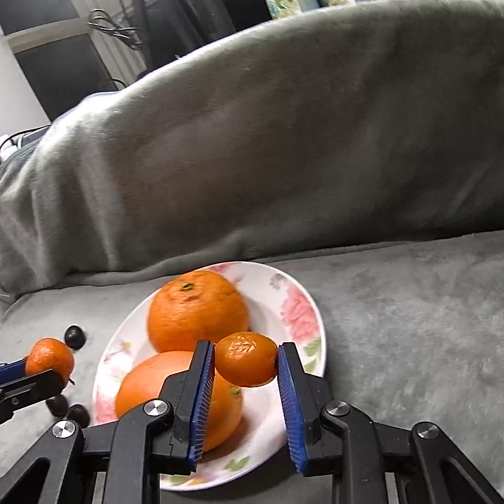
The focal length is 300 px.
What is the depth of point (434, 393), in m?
0.139
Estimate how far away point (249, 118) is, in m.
0.201
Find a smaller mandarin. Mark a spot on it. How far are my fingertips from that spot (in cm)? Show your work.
Where the fingertips would meet: pixel (245, 356), depth ≈ 12.9 cm
Smaller mandarin: pixel (246, 359), depth ≈ 11.9 cm
Ahead = object depth − fingertip depth = 11.9 − 12.9 = -1.0 cm
Right of the fingertips ≈ 0.1 cm
Down from the fingertips ≈ -0.2 cm
Straight-line distance = √(ahead² + right² + down²) = √((-1.0)² + 0.1² + (-0.2)²) = 1.0 cm
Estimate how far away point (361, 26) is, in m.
0.133
